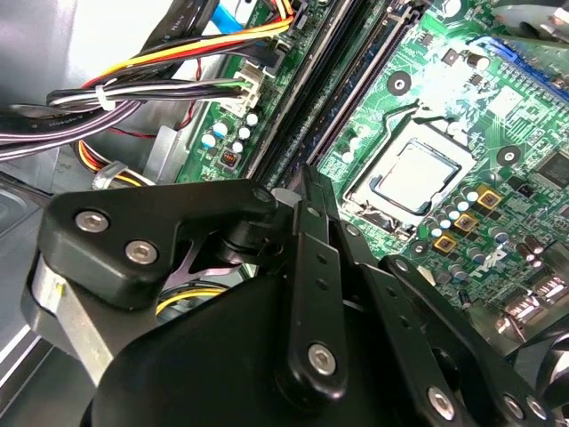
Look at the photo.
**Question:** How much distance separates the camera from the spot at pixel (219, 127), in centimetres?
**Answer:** 18.9 centimetres

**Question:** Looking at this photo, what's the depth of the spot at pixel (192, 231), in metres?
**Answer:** 0.093 metres

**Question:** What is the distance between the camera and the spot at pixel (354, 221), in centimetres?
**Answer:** 22.1 centimetres

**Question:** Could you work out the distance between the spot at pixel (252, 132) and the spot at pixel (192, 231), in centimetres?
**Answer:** 10.8 centimetres

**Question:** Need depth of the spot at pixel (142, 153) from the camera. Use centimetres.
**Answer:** 22.4 centimetres

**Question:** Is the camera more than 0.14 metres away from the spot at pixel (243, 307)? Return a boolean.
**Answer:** false

